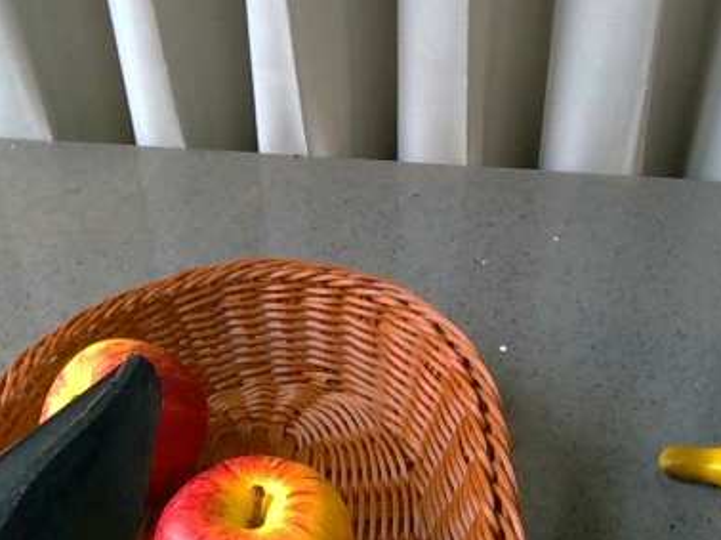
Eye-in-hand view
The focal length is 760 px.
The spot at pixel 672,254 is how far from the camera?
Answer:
55.9 cm from the camera.
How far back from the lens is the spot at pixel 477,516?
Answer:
About 29.9 cm from the camera.
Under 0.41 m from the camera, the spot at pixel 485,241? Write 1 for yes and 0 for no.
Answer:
0
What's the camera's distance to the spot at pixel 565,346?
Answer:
Its depth is about 47.8 cm.
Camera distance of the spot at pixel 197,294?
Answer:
I'd say 41.9 cm.
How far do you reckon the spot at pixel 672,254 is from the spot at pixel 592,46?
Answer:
roughly 17.9 cm
